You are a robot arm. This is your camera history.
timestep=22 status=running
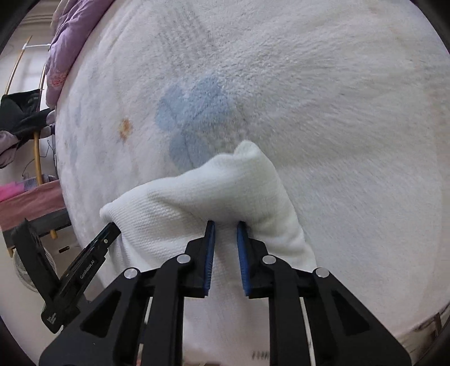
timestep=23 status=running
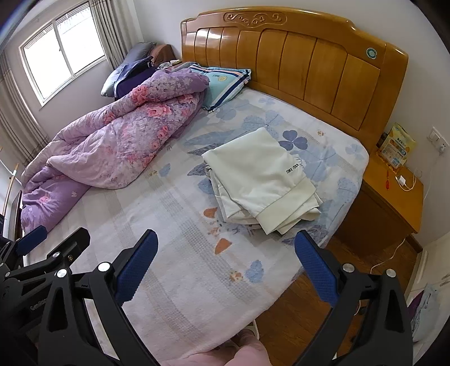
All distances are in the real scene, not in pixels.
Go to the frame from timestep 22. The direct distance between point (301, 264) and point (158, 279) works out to 82 millimeters.
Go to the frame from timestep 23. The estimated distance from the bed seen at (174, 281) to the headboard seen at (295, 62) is 1137 millimeters.
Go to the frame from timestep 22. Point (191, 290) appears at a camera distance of 62 millimeters.
